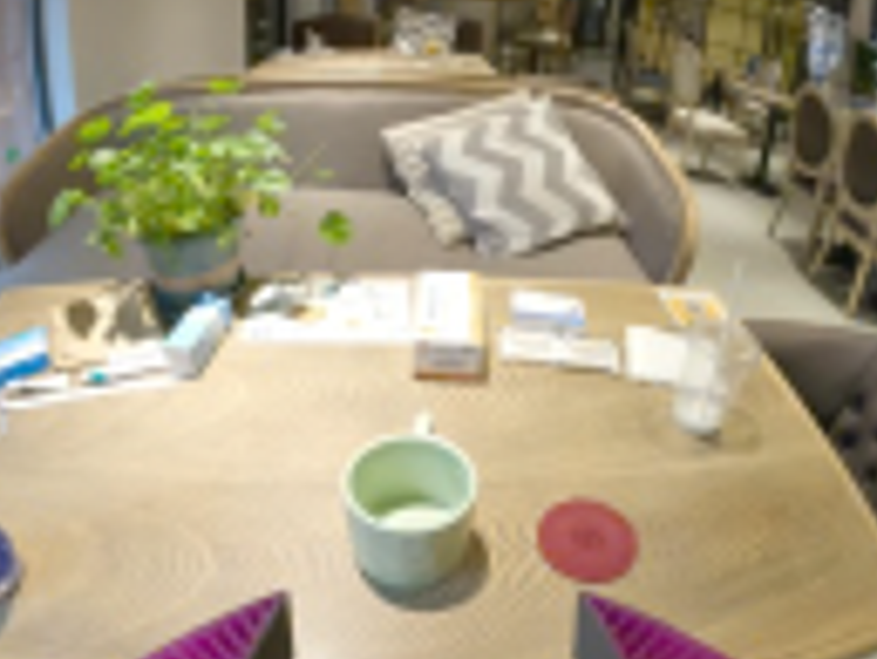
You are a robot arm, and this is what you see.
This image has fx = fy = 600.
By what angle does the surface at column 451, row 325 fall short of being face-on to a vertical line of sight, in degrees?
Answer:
1
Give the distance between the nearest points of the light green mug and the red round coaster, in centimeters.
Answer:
6
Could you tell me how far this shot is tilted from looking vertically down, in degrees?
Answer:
56
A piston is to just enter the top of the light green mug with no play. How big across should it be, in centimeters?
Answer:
9
